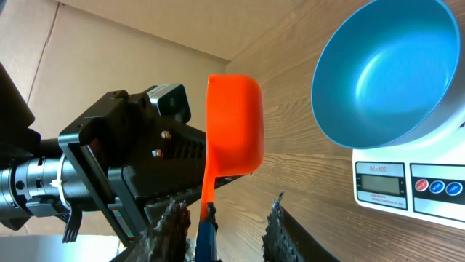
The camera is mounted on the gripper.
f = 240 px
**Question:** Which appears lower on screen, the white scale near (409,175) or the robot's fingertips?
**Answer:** the robot's fingertips

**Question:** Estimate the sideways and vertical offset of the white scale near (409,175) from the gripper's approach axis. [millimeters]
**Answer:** right by 209 / down by 91

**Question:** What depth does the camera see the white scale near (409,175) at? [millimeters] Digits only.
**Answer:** 274

